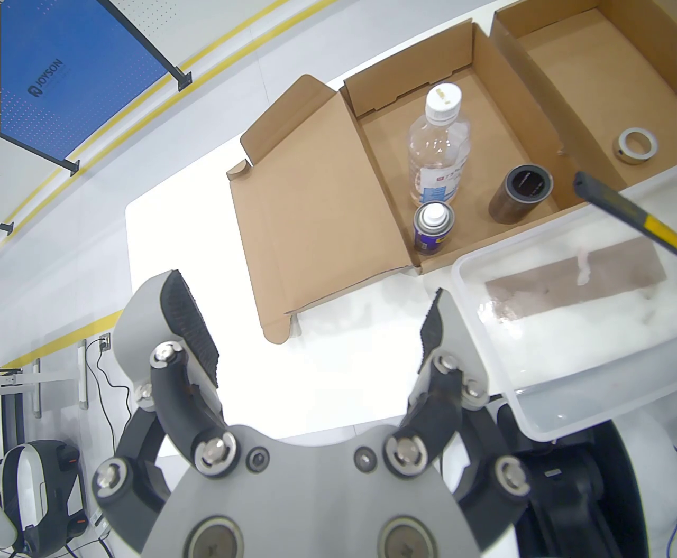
### I'm curious, is the dark cylinder located at (527, 185) wider than 98 millimeters?
nope

### If the dark cylinder located at (527, 185) had to go to where the small can located at (433, 220) is, what would the move be in the camera's left/right, up/down and forward/back directions? Report lengths in millimetres.
left by 127 millimeters / down by 49 millimeters / back by 17 millimeters

